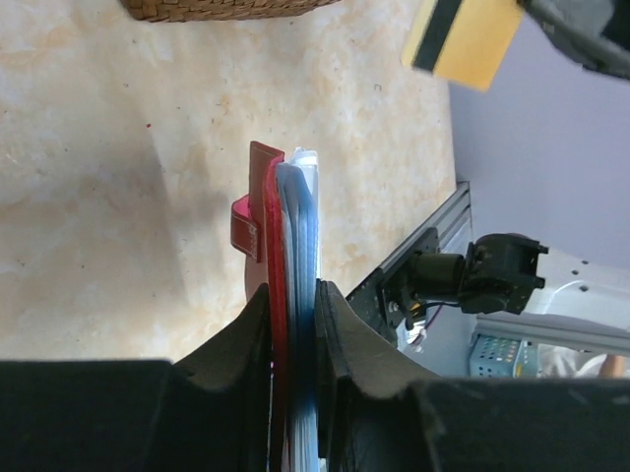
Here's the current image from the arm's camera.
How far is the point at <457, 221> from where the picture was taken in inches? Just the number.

29.8

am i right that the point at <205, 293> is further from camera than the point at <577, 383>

yes

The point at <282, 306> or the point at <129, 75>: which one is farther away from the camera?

point at <129, 75>

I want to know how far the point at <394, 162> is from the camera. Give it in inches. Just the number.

20.9

